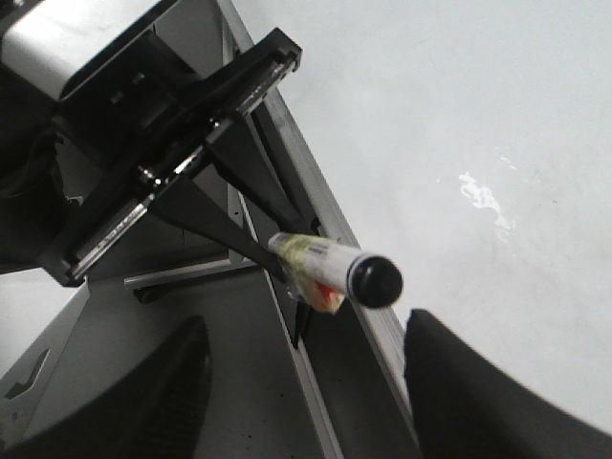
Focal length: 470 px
**Question:** From this vantage point, how far off is pixel (494, 71)?
A) 0.154 meters
B) 0.650 meters
C) 0.317 meters
**Answer:** C

**Question:** camera to the whiteboard near (477, 143) distance pls
A) 0.182 meters
B) 0.307 meters
C) 0.108 meters
**Answer:** B

**Question:** Give me the depth of pixel (567, 202).
A) 0.260 meters
B) 0.158 meters
C) 0.096 meters
**Answer:** A

**Question:** I'd like to know the distance between pixel (146, 116) and the whiteboard near (477, 143).
A) 0.055 meters
B) 0.409 meters
C) 0.209 meters
D) 0.107 meters
**Answer:** C

**Question:** Work out how far pixel (567, 202) is from pixel (183, 200).
A) 0.063 meters
B) 0.093 meters
C) 0.205 meters
D) 0.138 meters
**Answer:** C

**Question:** How far away from the viewer does pixel (180, 72) sit?
A) 0.366 meters
B) 0.203 meters
**Answer:** B

**Question:** For this photo, is pixel (396, 188) or pixel (5, 89) closer to the camera?
A) pixel (396, 188)
B) pixel (5, 89)
**Answer:** B

**Question:** How far do you reckon pixel (180, 72) is from pixel (5, 89)?
A) 0.091 meters
B) 0.059 meters
**Answer:** A

